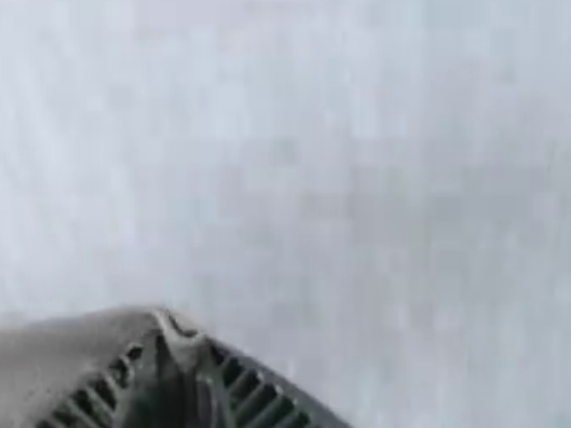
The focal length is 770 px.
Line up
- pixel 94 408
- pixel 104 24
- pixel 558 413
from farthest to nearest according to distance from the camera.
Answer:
pixel 104 24 → pixel 558 413 → pixel 94 408

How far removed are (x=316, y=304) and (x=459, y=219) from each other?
2.46 inches

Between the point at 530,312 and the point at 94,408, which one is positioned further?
the point at 530,312

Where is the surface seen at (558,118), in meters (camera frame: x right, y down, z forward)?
(0.102, -0.036, 0.300)

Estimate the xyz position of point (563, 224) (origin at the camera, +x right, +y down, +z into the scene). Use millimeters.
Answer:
(101, 4, 291)

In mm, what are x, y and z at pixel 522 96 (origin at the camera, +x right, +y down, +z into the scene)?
(90, -45, 304)

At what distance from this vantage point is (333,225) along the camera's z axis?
301 millimetres

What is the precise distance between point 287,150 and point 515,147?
8.6cm

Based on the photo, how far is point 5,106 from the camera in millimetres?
334

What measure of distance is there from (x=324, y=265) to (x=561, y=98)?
0.109 metres

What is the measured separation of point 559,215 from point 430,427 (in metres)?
0.091

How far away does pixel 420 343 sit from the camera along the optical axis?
0.286 m

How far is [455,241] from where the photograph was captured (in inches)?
11.57

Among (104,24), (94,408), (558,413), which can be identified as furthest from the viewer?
(104,24)

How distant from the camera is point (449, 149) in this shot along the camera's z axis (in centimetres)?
30.3

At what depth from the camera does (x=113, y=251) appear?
309mm

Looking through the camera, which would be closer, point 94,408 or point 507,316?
point 94,408

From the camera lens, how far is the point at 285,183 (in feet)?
1.008

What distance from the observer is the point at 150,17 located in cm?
33.6

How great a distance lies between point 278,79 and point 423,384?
0.134 m

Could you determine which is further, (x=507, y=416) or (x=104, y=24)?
(x=104, y=24)

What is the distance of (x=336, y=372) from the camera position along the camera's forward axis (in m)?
0.287

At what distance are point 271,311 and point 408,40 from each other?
0.122 metres
